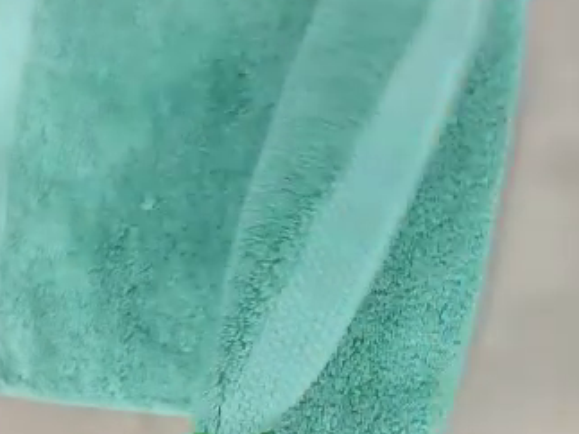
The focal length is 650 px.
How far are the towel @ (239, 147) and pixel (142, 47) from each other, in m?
0.047 m.
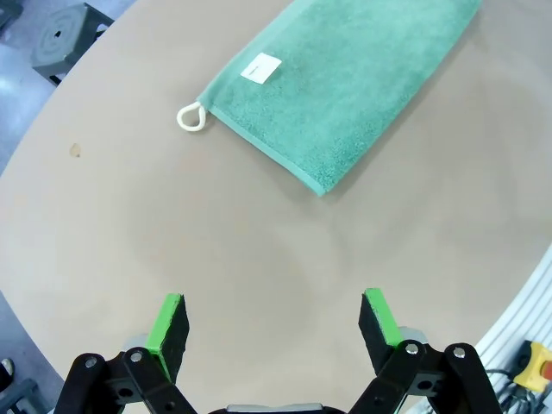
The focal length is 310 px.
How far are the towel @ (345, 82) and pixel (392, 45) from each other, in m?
0.077 m.
